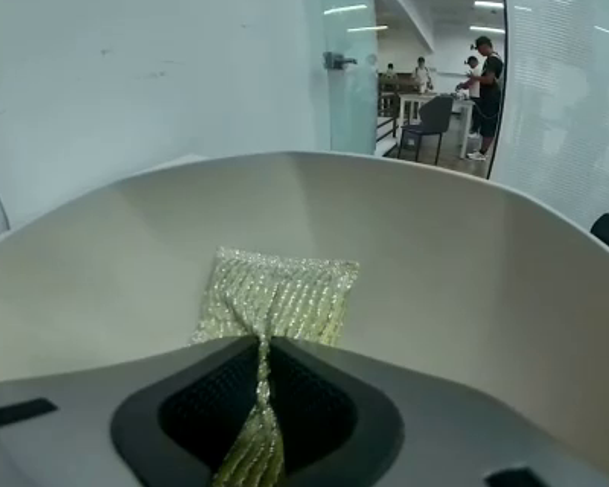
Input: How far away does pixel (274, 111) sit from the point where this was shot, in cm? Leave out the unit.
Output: 84.8
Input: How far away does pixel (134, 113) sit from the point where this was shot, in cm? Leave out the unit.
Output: 42.7
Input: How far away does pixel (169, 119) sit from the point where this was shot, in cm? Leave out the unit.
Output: 51.2
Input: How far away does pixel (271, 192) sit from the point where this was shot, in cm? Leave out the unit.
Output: 13.8
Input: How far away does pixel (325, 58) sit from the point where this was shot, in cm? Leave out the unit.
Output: 82.2
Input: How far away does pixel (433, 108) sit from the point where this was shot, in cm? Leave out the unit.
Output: 207.0
